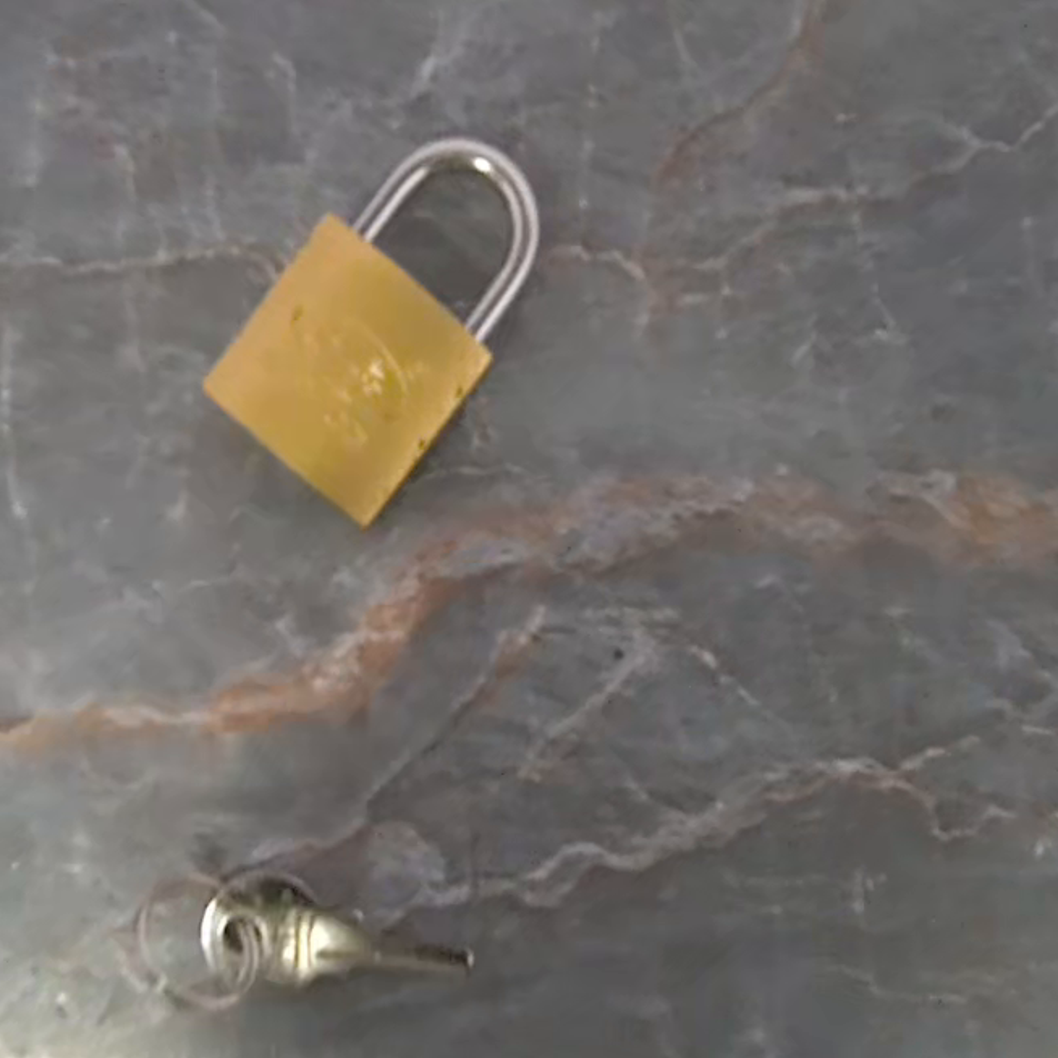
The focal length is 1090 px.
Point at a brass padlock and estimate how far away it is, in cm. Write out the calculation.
Position in the image: (347, 369)
Edges: (306, 246), (479, 376)
Size in the image = sqrt((479 - 306)**2 + (376 - 246)**2) = 216 px
True size ~ 2.4 cm
Distance from the camera = focal length * true size / size in the image = 1090 * 2.4 / 216 = 12.1 cm
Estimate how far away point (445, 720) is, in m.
0.135
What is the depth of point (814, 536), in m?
0.134
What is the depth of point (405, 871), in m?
0.135
